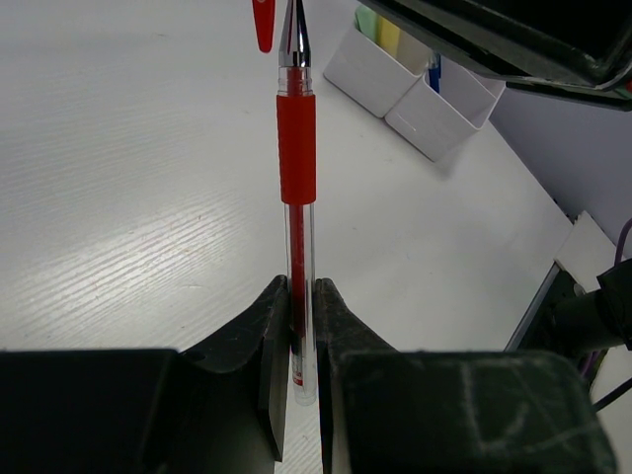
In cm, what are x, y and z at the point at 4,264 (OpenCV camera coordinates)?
(-18.4, 1.3, 22.3)

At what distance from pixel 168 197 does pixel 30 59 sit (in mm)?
145

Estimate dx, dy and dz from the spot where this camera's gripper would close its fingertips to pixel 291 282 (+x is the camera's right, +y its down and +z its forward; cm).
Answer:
(-0.3, -0.3, -2.7)

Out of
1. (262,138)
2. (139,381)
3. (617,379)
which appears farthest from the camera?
(617,379)

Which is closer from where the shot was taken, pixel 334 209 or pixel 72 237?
pixel 72 237

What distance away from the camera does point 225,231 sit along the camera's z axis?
30.4cm

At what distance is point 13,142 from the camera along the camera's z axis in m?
0.255

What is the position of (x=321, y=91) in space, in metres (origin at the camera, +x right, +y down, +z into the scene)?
(0.003, -0.175, 0.446)

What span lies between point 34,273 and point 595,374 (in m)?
0.586

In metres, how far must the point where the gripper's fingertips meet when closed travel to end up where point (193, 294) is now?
0.147

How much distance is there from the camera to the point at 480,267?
446 millimetres

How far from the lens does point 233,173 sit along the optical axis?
333 mm

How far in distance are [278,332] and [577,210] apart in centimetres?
72.6

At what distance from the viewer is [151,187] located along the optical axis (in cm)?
29.0

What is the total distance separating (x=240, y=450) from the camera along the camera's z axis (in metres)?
0.069

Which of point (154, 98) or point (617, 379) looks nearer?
point (154, 98)

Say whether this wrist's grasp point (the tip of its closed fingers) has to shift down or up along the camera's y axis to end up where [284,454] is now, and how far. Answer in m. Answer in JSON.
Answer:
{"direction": "down", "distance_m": 0.124}

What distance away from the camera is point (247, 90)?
0.387 m

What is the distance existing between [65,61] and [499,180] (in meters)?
0.533

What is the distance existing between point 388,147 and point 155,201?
282 millimetres

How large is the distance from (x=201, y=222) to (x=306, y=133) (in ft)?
0.710

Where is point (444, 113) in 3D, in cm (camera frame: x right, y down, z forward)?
(14.3, -14.7, 43.8)

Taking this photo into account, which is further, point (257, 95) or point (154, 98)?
point (257, 95)

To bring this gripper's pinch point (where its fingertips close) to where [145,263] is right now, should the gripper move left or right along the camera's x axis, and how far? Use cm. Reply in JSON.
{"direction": "left", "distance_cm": 11.3}

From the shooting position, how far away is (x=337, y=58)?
43.8 centimetres

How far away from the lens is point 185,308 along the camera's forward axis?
0.263 meters

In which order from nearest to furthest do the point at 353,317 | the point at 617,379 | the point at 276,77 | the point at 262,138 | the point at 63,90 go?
the point at 353,317
the point at 63,90
the point at 262,138
the point at 276,77
the point at 617,379
